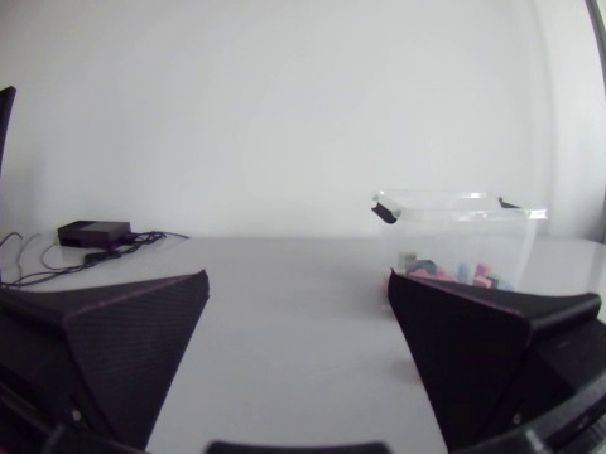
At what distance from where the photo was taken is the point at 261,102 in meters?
0.723

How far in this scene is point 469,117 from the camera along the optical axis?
2.397 ft

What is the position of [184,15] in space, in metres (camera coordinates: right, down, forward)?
(-0.360, -0.637, 0.640)

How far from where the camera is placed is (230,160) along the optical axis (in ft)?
2.509

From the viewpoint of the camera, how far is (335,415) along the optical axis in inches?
9.62

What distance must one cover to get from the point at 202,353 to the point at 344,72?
0.739 metres

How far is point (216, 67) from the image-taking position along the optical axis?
692mm

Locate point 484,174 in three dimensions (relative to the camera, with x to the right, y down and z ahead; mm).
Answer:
(584, -157, 778)

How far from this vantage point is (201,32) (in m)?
0.659

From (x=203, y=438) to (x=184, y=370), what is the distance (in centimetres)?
10.8

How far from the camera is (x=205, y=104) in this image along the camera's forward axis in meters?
0.720

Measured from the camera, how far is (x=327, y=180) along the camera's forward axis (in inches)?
30.79

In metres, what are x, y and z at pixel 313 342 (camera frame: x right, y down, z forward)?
(0.015, 0.158, 0.368)

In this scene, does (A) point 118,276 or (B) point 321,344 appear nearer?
(B) point 321,344

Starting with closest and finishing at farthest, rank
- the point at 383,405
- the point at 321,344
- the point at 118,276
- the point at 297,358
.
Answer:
the point at 383,405 < the point at 297,358 < the point at 321,344 < the point at 118,276

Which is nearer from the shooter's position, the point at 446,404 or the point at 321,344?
the point at 446,404

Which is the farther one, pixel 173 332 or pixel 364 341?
pixel 364 341

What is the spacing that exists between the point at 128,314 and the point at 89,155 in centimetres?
99.9

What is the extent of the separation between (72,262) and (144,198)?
1.026ft

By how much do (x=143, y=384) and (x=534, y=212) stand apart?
19.12 inches

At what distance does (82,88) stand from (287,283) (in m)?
0.941

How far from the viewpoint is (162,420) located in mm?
216

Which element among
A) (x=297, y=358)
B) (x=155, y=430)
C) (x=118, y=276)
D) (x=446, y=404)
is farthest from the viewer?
(x=118, y=276)
